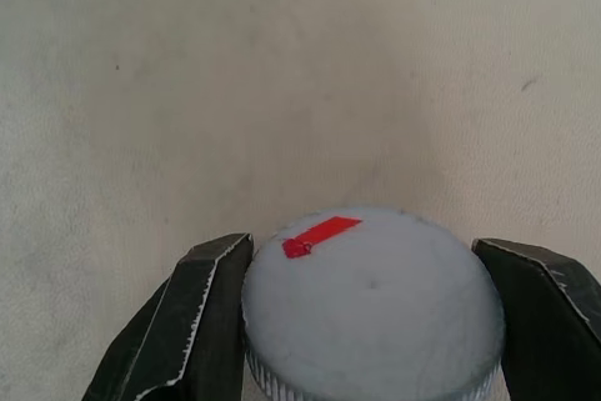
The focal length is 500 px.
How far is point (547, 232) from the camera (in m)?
0.120
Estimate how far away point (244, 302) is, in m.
0.085
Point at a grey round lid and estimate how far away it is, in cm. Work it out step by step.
Pixel: (374, 312)
Opposite edges: (246, 325), (502, 325)
Size in pixels = 502 - 246 = 256 px
True size ≈ 4.3 cm
Depth = focal length · true size / size in pixels = 500 · 4.3 / 256 = 8.4 cm
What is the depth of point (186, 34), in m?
0.139
